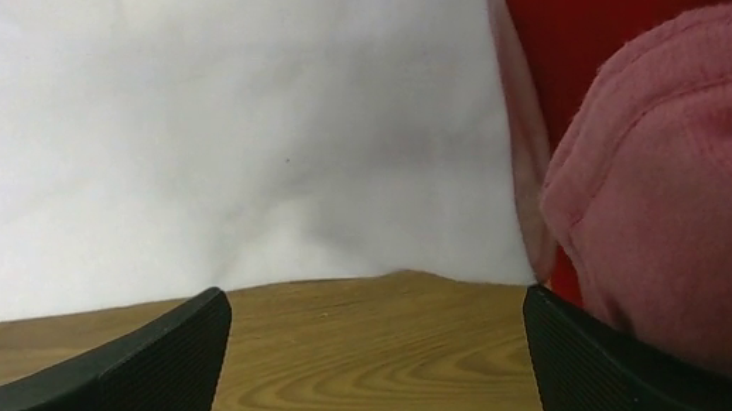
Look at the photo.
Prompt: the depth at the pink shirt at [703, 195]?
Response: roughly 3.7 inches

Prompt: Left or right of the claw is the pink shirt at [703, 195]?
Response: right

